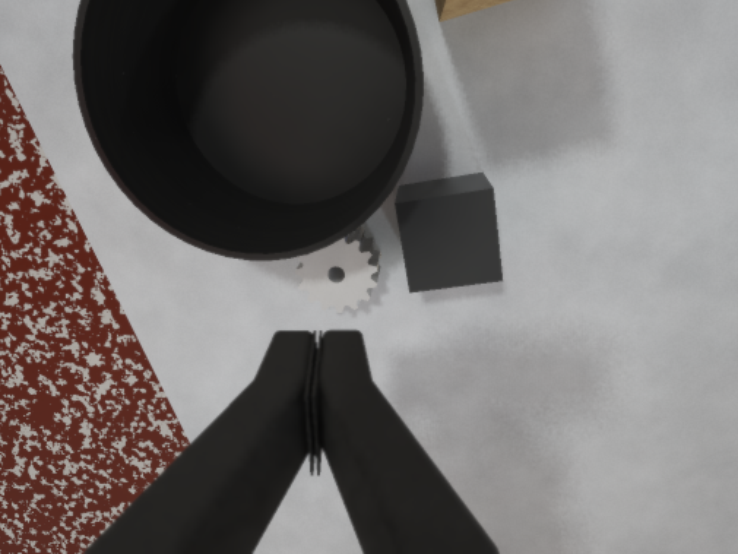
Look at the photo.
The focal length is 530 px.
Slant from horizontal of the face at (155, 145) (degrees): 85
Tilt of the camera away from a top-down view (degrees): 21
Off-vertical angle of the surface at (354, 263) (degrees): 90
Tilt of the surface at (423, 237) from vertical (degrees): 90
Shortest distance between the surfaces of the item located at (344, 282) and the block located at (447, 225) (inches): 0.5
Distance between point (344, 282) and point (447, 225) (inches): 2.1
